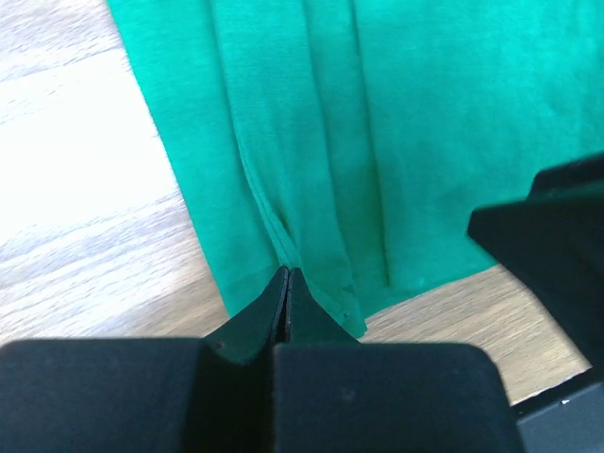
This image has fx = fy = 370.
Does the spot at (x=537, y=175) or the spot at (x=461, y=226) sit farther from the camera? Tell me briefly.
The spot at (x=461, y=226) lies farther out.
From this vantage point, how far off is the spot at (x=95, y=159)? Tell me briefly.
Approximately 6 inches.
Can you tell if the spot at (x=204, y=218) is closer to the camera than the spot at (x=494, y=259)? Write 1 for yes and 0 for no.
0
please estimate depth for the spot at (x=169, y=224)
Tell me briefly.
Depth: 6 inches.
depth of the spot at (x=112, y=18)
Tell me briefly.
About 5 inches.
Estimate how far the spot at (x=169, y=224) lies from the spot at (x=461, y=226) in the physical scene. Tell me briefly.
Best guess: 5 inches.
